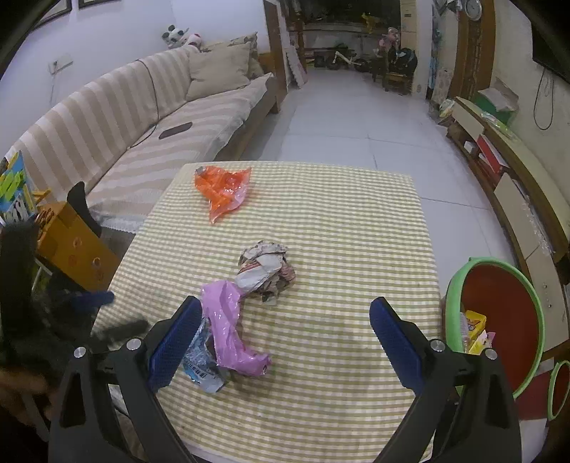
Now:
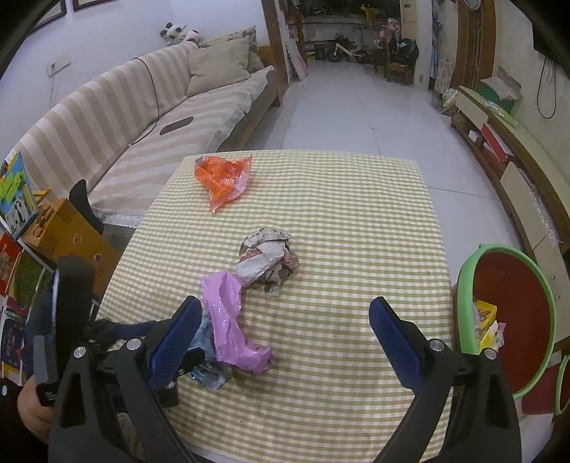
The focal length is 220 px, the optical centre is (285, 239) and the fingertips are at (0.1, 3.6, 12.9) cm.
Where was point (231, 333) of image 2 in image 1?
[231, 340]
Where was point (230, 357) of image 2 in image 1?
[230, 362]
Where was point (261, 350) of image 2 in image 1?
[259, 356]
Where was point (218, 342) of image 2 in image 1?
[218, 347]
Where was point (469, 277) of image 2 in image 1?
[458, 289]
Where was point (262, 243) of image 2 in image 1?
[260, 255]
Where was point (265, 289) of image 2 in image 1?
[263, 298]
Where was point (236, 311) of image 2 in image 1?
[235, 319]
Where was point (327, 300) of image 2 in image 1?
[322, 309]
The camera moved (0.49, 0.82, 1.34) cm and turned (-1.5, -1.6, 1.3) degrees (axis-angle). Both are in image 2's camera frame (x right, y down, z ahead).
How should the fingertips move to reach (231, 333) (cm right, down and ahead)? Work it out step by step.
Match in image 1: (231, 340)
Lens distortion: too large to triangulate
Depth ≈ 18.7 cm
Right of the camera ≈ -5.0 cm
Down from the camera ≈ 8.8 cm
Offset = (right, down, depth) - fingertips = (-5.0, 8.8, 18.7) - (0.1, 3.6, 12.9) = (-5.1, 5.2, 5.8) cm
Is that point where the fingertips would close? no
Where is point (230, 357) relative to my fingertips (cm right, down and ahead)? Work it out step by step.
Match in image 1: (230, 362)
Lens distortion: too large to triangulate
Depth ≈ 17.2 cm
Right of the camera ≈ -4.9 cm
Down from the camera ≈ 10.5 cm
Offset = (right, down, depth) - fingertips = (-4.9, 10.5, 17.2) - (0.1, 3.6, 12.9) = (-5.0, 6.9, 4.3) cm
Is that point where the fingertips would close? no
